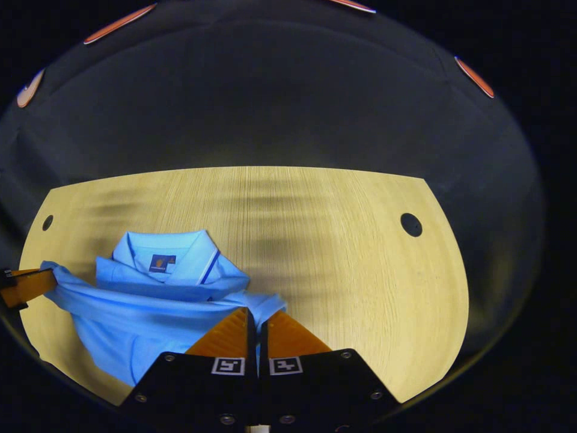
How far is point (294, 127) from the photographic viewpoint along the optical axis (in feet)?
0.89

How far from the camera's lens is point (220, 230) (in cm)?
27.6

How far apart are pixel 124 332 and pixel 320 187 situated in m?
0.42

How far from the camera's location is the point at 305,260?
26.3 cm

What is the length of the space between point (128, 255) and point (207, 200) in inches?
6.73

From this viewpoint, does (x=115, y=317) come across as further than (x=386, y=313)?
No

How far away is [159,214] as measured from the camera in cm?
27.6

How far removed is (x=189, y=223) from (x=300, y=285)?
0.652 ft

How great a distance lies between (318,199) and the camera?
1.121ft

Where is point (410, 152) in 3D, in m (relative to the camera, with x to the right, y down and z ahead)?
(0.263, -0.149, 0.324)

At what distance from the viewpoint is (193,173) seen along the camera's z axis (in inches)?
13.72

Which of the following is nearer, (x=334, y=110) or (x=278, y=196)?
(x=334, y=110)

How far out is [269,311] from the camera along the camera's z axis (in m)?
0.12

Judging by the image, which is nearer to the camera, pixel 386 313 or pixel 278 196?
pixel 386 313

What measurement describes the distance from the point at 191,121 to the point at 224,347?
0.30m

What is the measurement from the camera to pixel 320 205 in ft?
1.09

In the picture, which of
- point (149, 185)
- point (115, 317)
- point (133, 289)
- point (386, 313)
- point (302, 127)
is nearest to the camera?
point (115, 317)

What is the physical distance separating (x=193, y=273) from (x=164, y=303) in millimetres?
69

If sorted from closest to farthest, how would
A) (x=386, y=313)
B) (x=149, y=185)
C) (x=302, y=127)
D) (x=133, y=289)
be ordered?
1. (x=133, y=289)
2. (x=386, y=313)
3. (x=302, y=127)
4. (x=149, y=185)

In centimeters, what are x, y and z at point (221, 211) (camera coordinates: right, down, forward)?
(-10.8, -0.9, 29.9)

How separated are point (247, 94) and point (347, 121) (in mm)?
155

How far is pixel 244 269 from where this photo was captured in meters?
0.24

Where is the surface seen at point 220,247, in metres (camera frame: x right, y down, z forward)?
(-0.096, 0.051, 0.259)
